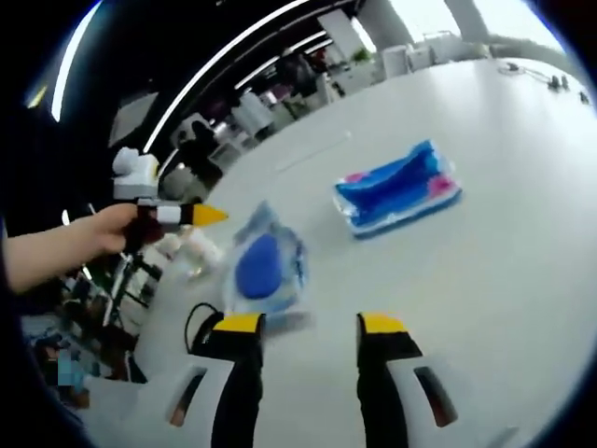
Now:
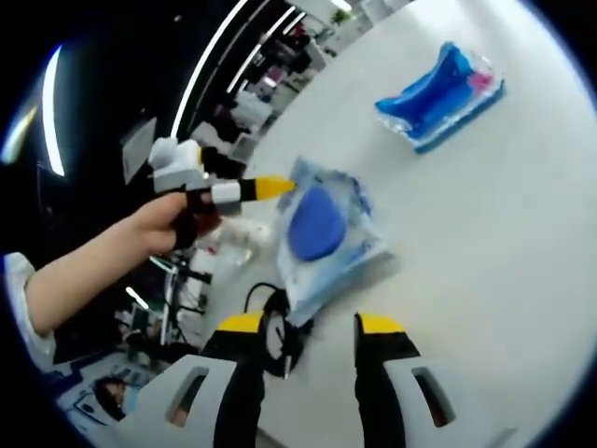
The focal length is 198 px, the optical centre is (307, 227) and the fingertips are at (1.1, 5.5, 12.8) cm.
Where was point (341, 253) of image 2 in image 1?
[272, 301]
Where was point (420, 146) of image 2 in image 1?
[359, 233]
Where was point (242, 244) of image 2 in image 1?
[197, 260]
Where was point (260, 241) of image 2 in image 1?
[212, 263]
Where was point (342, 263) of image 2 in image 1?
[270, 309]
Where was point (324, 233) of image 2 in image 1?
[264, 278]
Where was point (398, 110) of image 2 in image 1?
[352, 196]
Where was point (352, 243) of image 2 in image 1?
[281, 295]
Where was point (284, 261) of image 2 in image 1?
[228, 289]
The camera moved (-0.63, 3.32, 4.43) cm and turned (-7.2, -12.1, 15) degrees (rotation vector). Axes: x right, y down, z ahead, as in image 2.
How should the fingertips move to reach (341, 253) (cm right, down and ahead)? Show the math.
Same point in image 1: (272, 301)
Lens distortion: too large to triangulate
Depth: about 17.0 cm
Right of the camera = (x - centre x) * depth / focal length = (341 - 307) * 17.0 / 198 = 2.9 cm
Down from the camera = (y - centre y) * depth / focal length = (253 - 227) * 17.0 / 198 = 2.2 cm
Offset = (right, down, depth) - fingertips = (2.9, 2.2, 17.0) - (1.1, 5.5, 12.8) = (1.8, -3.3, 4.2) cm
If I closed now, would that point be between the fingertips? no
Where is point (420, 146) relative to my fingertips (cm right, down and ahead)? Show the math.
Same point in image 1: (359, 233)
Lens distortion: too large to triangulate
Depth: about 14.1 cm
Right of the camera: about 9.8 cm
Down from the camera: about -7.1 cm
Offset = (right, down, depth) - fingertips = (9.8, -7.1, 14.1) - (1.1, 5.5, 12.8) = (8.7, -12.6, 1.3) cm
If I closed now, would that point be between the fingertips? no
